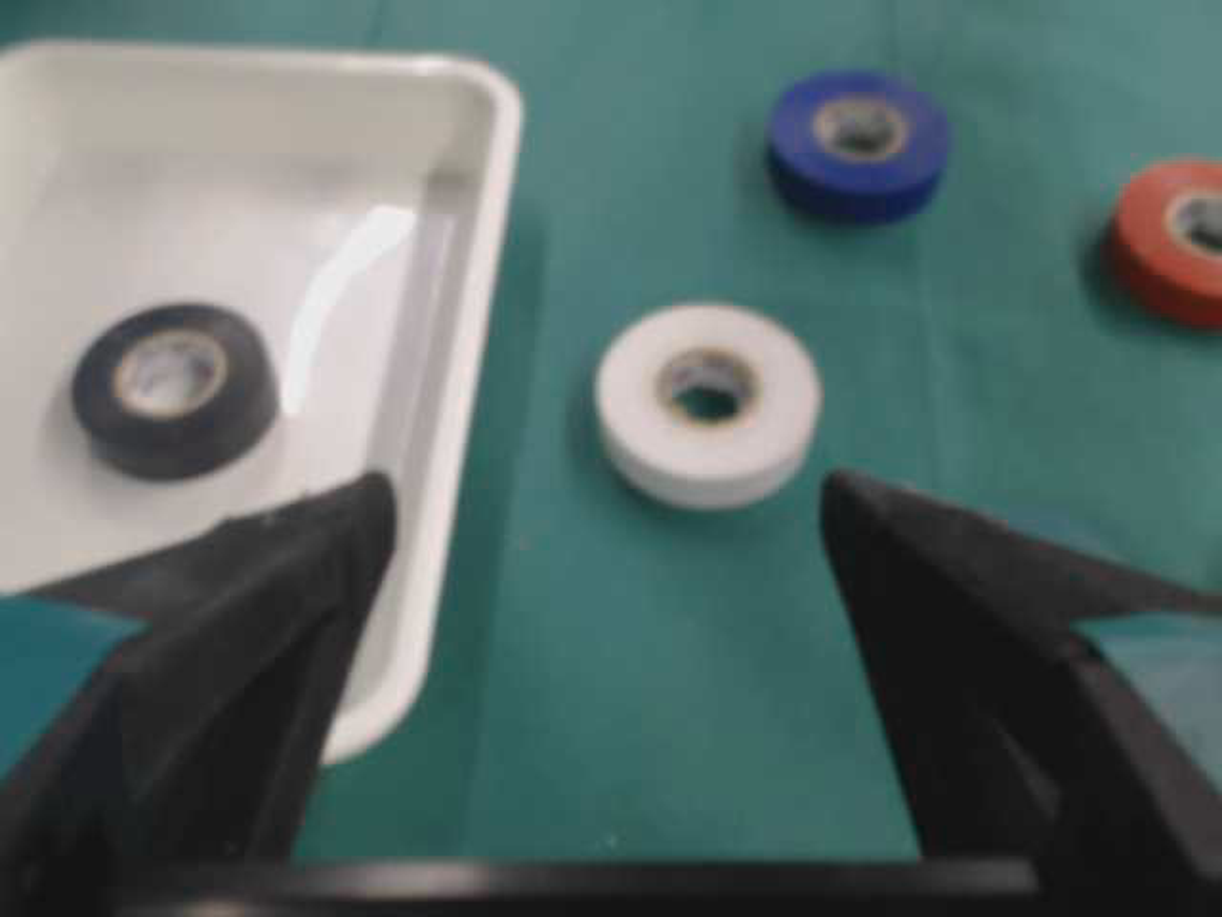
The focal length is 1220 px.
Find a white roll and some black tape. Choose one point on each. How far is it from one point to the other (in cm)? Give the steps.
White roll: at (728, 457), depth ≈ 40.2 cm
Black tape: at (176, 386), depth ≈ 42.5 cm
Gap across the image ≈ 19.2 cm
Depth gap = 42.5 - 40.2 = 2.3 cm
Straight-line distance = √(gap across the image² + depth gap²) = √(19.2² + 2.3²) = 19.3 cm
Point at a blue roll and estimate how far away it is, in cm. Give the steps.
Location: (860, 142)
Edges: (770, 131), (945, 160)
Apparent size = √((945 - 770)² + (160 - 131)²) = 177 px
Actual size ≈ 7.1 cm
Distance from the camera = focal length · actual size / apparent size = 1220 · 7.1 / 177 = 48.9 cm
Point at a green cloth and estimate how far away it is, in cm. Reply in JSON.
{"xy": [1169, 654], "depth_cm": 9.5}
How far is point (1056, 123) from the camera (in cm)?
52.7
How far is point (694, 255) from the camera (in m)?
0.481
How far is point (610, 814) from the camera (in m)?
0.350
